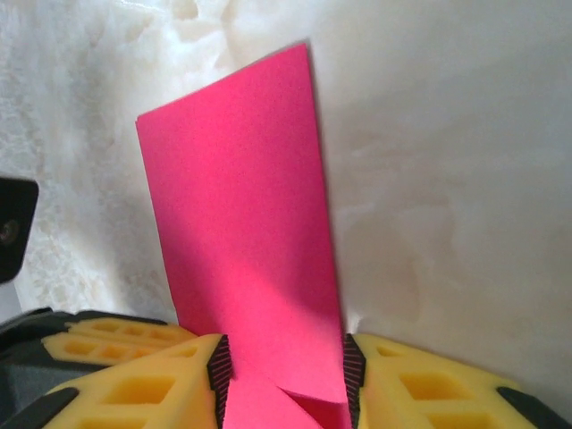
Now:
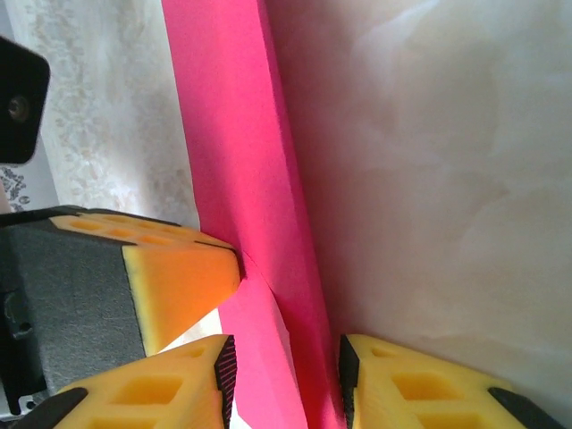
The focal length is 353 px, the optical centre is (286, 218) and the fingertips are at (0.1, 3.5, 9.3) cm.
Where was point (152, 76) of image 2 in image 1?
[123, 183]
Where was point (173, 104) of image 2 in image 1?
[147, 212]
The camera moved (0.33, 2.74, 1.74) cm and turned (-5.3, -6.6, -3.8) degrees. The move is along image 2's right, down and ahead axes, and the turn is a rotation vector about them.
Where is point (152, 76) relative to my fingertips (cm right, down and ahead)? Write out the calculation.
In image 1: (123, 183)
Lens distortion: small
With the camera's turn undone = (123, 183) rotated by (5.3, 6.6, 3.8) degrees = (172, 143)
Disparity in y = 143 - 76 = 67 px
Pixels from centre = 143 - 218 = -75 px
Depth = (focal length · move down - pixels from centre · move ahead) / disparity = (353 · 2.74 - (-75) · 1.74) / 67 = (967.22 - (-130.5)) / 67 = 1097.72 / 67 = 16.4 cm
Right of the camera = (x - centre x) · depth / focal length = (152 - 286) · 16.4 / 353 = -6.2 cm
Down from the camera = (y - centre y) · depth / focal length = (76 - 218) · 16.4 / 353 = -6.6 cm
From the fingertips = (right, down, depth) - fingertips = (-6.2, -6.6, 16.4) - (0.1, 3.5, 9.3) = (-6.3, -10.1, 7.1) cm
Between the fingers? no
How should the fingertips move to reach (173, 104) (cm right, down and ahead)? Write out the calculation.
In image 1: (147, 212)
Lens distortion: small
With the camera's turn undone = (147, 212) rotated by (5.3, 6.6, 3.8) degrees = (193, 172)
Disparity in y = 172 - 104 = 68 px
Pixels from centre = 172 - 218 = -46 px
Depth = (focal length · move down - pixels from centre · move ahead) / disparity = (353 · 2.74 - (-46) · 1.74) / 68 = (967.22 - (-80.04)) / 68 = 1047.26 / 68 = 15.4 cm
Right of the camera = (x - centre x) · depth / focal length = (173 - 286) · 15.4 / 353 = -4.9 cm
Down from the camera = (y - centre y) · depth / focal length = (104 - 218) · 15.4 / 353 = -5.0 cm
From the fingertips = (right, down, depth) - fingertips = (-4.9, -5.0, 15.4) - (0.1, 3.5, 9.3) = (-5.0, -8.5, 6.1) cm
Between the fingers? no
